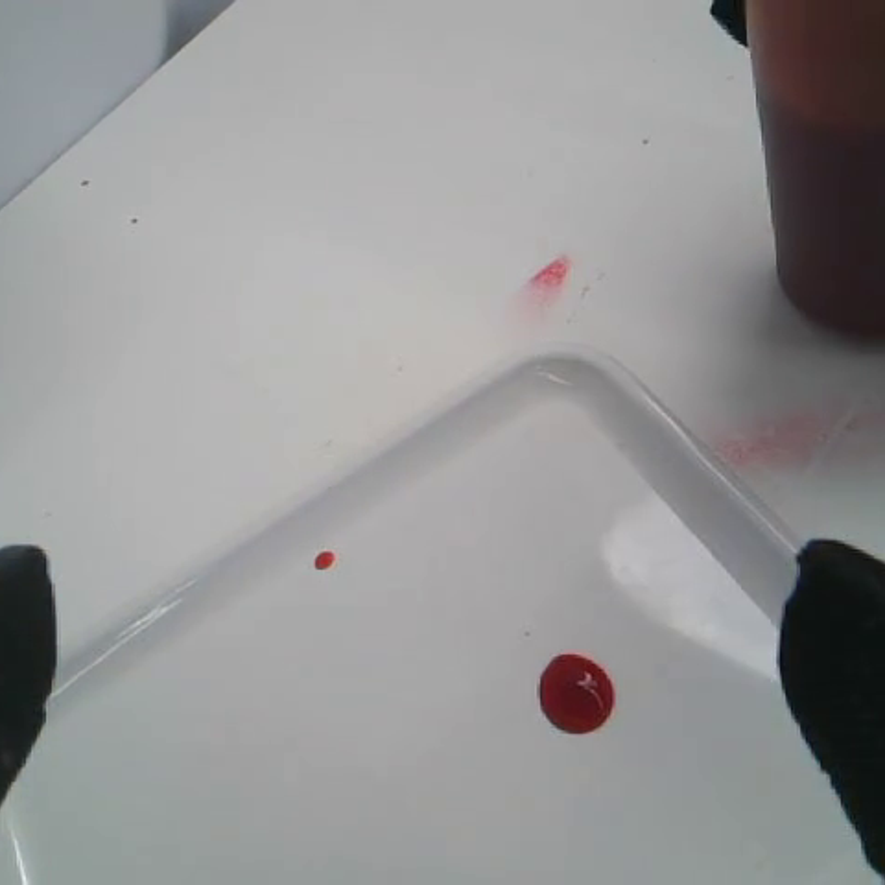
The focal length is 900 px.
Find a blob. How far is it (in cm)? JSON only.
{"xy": [578, 694], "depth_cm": 26.3}
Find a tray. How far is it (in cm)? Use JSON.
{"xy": [694, 483], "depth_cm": 28.7}
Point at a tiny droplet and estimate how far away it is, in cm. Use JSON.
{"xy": [321, 563], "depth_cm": 31.0}
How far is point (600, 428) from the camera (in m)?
0.308
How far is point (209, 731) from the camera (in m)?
0.290
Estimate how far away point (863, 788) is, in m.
0.092
